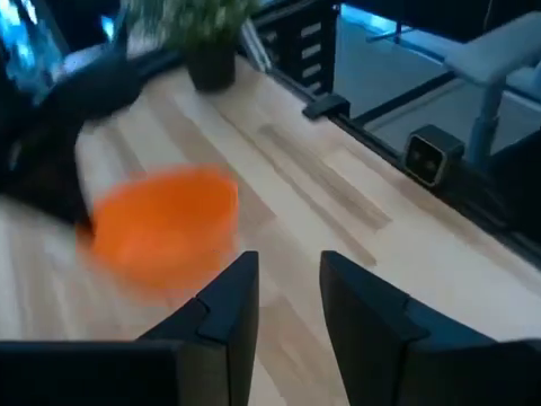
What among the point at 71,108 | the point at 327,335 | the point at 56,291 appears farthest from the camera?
the point at 56,291

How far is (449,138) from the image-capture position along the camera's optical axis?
34.2cm

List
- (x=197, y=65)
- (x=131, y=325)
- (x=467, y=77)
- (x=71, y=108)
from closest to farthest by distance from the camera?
(x=71, y=108) < (x=131, y=325) < (x=197, y=65) < (x=467, y=77)

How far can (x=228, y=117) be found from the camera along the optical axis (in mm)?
499

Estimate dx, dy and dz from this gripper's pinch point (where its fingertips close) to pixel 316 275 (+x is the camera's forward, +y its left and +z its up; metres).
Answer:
(0.214, -0.034, -0.044)

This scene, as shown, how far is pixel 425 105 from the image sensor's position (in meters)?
1.860

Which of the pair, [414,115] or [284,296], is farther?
[414,115]

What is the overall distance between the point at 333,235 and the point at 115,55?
237 mm

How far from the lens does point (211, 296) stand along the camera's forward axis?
75 mm

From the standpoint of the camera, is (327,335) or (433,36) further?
(433,36)

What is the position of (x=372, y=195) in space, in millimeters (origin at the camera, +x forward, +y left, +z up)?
(378, -104, 7)

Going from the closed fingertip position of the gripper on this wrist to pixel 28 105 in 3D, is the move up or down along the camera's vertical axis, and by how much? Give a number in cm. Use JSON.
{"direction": "up", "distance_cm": 7.8}

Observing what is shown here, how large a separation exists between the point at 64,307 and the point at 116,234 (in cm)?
10.4

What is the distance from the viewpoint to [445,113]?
5.905 ft

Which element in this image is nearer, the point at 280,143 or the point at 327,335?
the point at 327,335

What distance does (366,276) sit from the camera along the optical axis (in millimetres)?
87

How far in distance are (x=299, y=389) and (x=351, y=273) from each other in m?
0.211

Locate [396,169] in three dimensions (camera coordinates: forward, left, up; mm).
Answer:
(399, -135, 36)

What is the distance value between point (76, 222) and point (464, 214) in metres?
0.336

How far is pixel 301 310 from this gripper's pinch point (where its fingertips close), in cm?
20.7

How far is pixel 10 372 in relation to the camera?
0.035m

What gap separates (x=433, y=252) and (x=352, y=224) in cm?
7.5

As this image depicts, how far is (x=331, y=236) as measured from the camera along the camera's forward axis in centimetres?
35.0

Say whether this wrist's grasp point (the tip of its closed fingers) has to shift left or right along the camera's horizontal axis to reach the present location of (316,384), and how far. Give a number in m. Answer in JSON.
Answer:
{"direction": "right", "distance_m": 0.027}

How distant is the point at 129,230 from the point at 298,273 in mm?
150

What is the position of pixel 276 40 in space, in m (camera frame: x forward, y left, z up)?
(0.671, -0.011, 0.299)

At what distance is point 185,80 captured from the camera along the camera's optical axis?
0.581 meters
